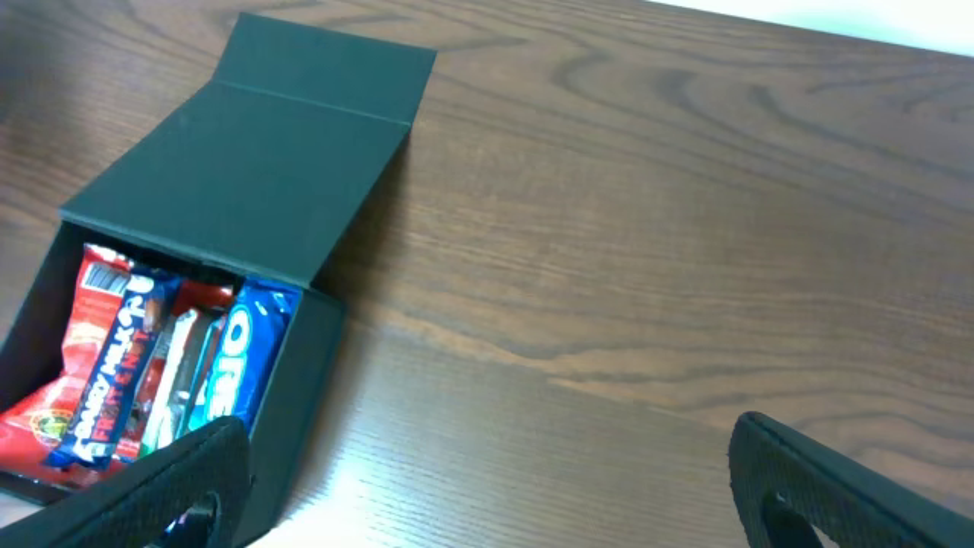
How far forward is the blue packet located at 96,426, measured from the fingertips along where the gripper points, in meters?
0.177 m.
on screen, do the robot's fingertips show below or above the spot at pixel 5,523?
Above.
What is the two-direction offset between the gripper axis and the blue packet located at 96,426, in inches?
10.1 in left; 6.1 in down.
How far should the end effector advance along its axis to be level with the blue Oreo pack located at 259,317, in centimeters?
21.1 cm.
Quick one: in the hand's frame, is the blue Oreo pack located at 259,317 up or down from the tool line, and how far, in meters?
0.092 m down.
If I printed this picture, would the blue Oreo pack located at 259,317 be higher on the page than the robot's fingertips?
Yes.
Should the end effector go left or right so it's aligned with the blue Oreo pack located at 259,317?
Left.
